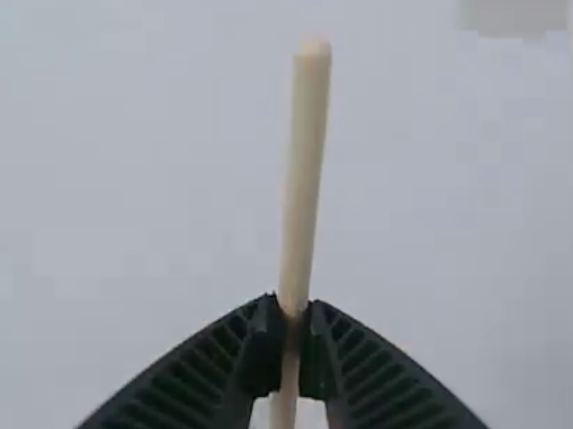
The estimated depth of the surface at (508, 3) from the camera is 12.7 inches.
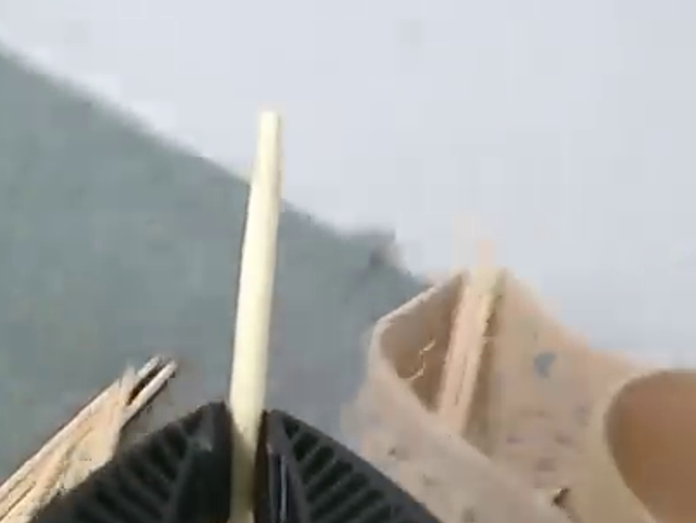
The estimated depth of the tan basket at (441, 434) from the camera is 9.6 inches.
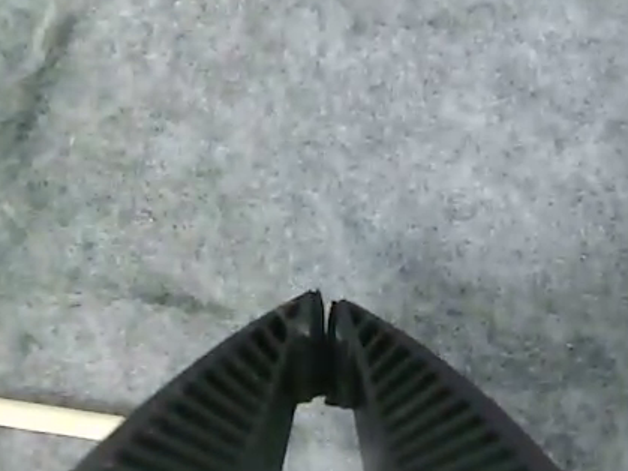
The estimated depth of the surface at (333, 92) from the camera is 6.5 inches.
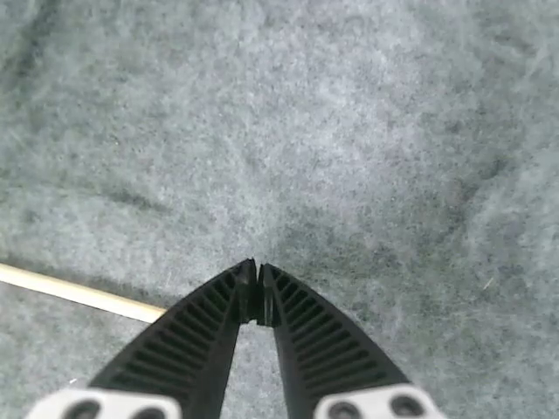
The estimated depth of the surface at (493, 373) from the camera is 5.5 inches.
